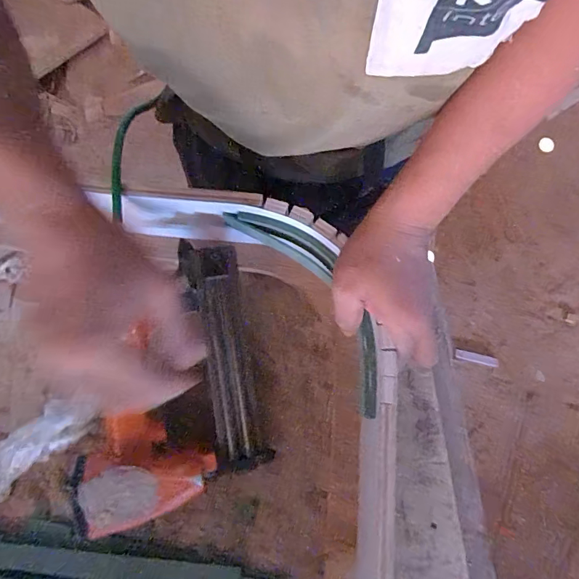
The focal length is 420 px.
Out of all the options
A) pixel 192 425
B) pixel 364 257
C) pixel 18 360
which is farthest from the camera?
pixel 18 360

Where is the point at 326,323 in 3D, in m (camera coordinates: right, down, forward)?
(0.040, 0.036, 0.451)

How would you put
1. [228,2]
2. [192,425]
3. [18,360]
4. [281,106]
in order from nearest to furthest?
1. [228,2]
2. [281,106]
3. [192,425]
4. [18,360]

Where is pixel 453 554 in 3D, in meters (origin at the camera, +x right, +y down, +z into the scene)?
(0.151, 0.245, 0.385)

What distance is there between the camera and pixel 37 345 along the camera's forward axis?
1.440 feet

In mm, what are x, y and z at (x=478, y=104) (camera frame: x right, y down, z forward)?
(132, -129, 289)

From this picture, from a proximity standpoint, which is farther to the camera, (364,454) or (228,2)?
(364,454)

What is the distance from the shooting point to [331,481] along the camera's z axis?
0.403 meters

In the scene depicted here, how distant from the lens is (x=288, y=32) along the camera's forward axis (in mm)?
232

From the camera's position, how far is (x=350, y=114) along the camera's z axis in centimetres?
28.9

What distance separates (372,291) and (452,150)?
119 millimetres

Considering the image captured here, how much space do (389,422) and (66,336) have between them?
0.338 m

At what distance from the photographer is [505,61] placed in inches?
10.73

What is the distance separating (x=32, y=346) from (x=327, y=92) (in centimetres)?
38.9

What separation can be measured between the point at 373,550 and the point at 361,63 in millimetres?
382

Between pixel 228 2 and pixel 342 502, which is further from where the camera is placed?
pixel 342 502

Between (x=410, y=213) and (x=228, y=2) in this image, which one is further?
(x=410, y=213)

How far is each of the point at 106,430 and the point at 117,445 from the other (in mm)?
23

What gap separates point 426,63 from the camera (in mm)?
237

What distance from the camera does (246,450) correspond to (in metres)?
0.388

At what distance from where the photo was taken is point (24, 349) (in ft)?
1.440

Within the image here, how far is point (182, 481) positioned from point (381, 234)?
27.0 centimetres

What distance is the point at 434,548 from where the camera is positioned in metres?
0.388
